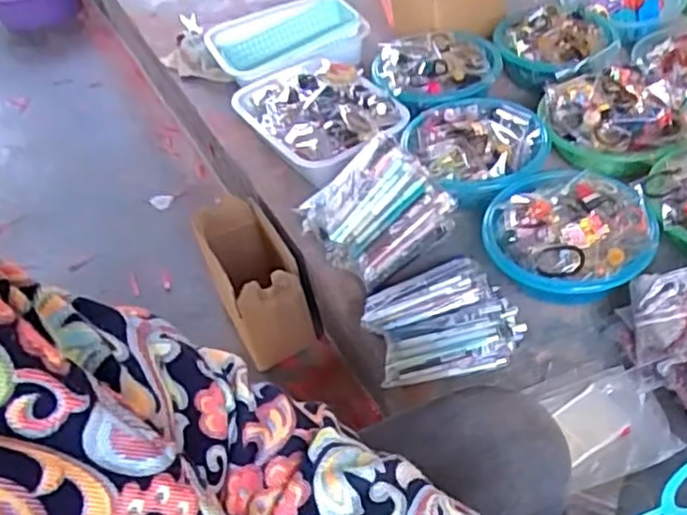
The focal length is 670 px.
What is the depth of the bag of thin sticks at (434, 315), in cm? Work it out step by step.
Opposite edges: (384, 370), (527, 324)
Physical size ≈ 19.0 cm
Size in pixels = √((527 - 384)² + (370 - 324)²) = 150 px
Distance = focal length × physical size / size in pixels = 670 × 19.0 / 150 = 84.9 cm
